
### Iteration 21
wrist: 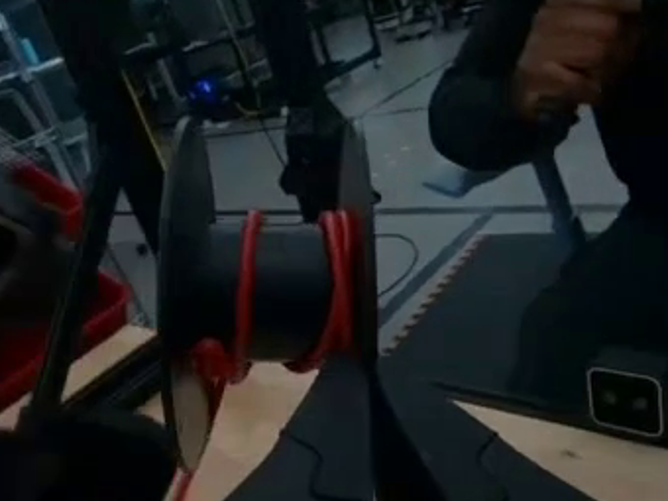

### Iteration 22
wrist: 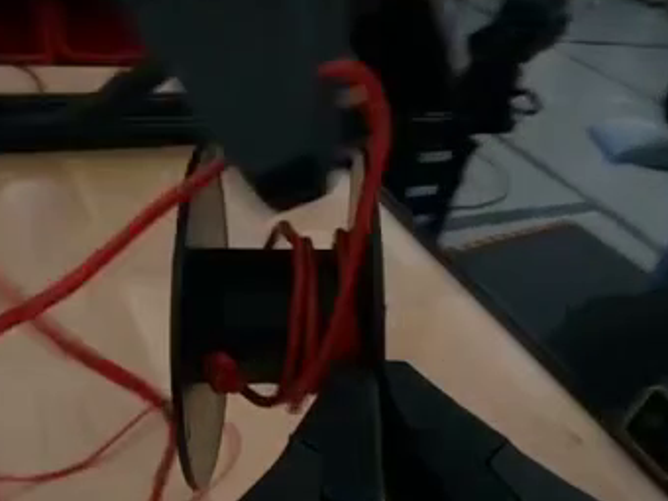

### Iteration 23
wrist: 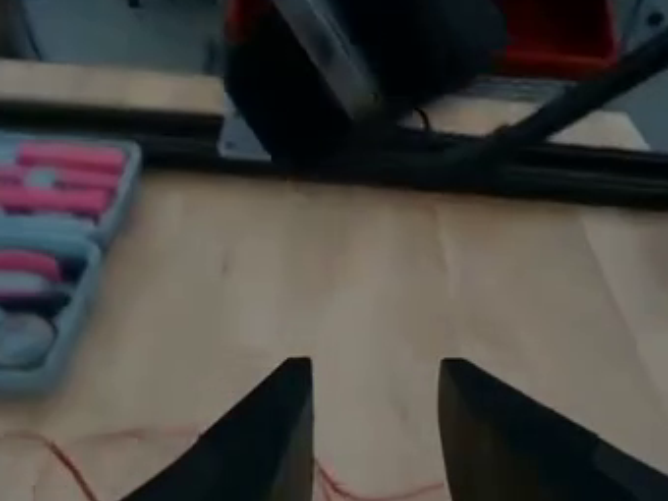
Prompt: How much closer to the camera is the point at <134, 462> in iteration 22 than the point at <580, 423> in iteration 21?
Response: 112 mm

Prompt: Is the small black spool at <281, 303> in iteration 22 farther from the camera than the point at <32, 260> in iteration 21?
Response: no


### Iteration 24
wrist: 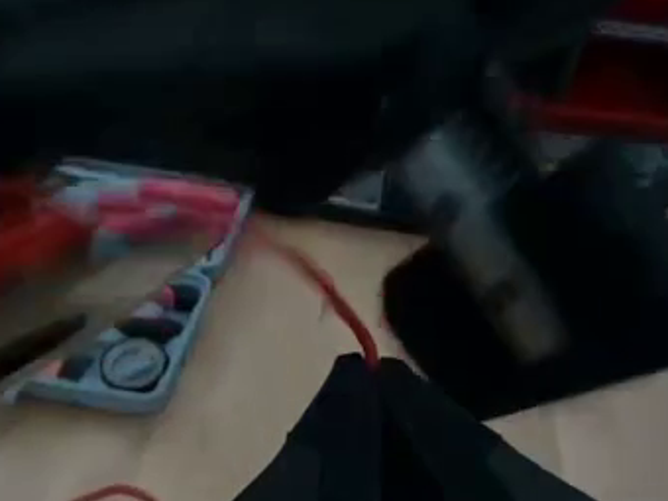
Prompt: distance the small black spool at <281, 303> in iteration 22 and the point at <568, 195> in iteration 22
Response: 2700 mm


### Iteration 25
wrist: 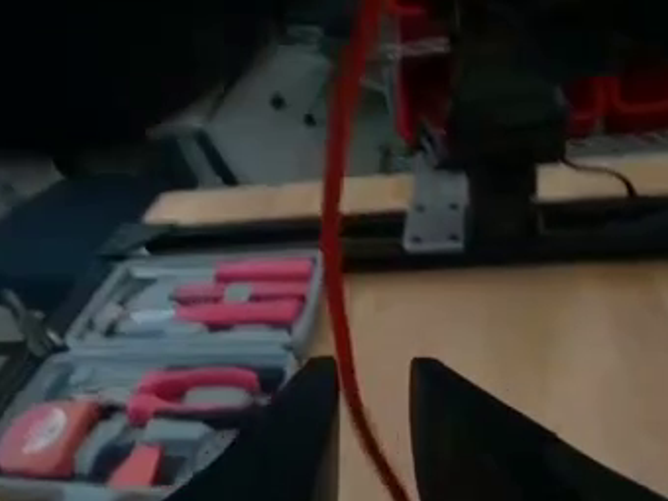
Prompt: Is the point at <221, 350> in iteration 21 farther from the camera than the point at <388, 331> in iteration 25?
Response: no

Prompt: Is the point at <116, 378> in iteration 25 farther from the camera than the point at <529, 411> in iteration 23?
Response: yes

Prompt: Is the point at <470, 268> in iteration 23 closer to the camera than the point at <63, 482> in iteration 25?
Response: no

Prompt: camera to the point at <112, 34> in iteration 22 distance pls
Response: 1829 mm

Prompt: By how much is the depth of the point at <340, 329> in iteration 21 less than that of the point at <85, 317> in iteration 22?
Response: 263 mm

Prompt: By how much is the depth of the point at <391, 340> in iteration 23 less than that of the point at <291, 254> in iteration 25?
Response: 128 mm

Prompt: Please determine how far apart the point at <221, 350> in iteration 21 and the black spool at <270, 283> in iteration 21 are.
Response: 17 mm

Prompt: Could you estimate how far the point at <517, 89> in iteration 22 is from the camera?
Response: 772 mm

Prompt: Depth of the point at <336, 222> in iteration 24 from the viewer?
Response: 587 mm

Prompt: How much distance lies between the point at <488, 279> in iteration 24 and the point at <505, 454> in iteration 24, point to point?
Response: 59 mm

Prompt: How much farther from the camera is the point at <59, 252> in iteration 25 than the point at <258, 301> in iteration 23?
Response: 770 mm

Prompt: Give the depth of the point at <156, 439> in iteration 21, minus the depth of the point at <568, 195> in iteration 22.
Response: -2440 mm

